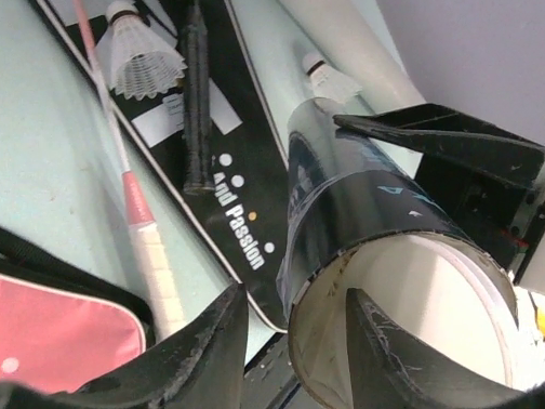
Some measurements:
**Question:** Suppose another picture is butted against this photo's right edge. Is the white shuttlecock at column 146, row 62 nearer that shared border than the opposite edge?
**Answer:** no

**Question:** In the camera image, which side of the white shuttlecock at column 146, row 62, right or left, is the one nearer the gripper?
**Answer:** right

